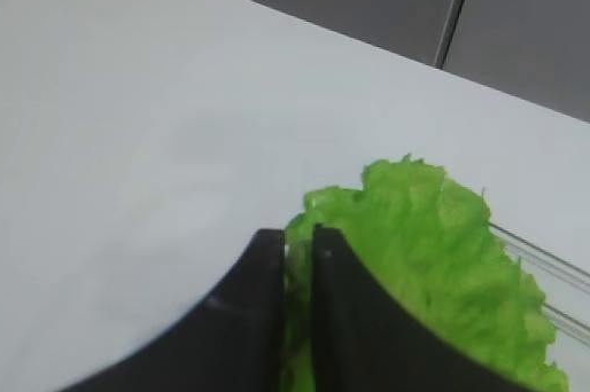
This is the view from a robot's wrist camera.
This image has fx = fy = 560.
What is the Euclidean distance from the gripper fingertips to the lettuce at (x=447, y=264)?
~48 mm
